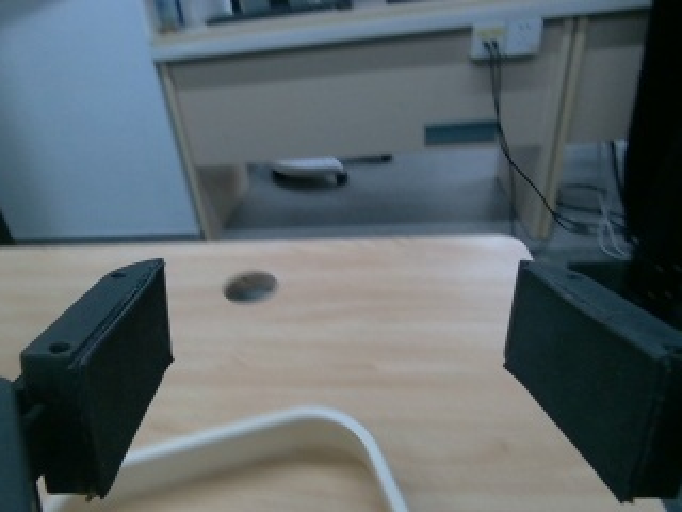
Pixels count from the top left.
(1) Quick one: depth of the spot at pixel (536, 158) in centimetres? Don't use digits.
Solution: One hundred forty-five centimetres
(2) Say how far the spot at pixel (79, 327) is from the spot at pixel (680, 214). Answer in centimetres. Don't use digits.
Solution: One hundred thirty-three centimetres
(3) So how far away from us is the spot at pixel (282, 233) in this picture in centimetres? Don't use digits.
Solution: One hundred seventy-three centimetres
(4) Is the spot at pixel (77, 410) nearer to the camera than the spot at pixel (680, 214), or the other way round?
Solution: The spot at pixel (77, 410)
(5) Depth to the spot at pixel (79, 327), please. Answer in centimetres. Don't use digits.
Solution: Seven centimetres
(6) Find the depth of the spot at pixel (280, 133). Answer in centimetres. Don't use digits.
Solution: One hundred forty-six centimetres
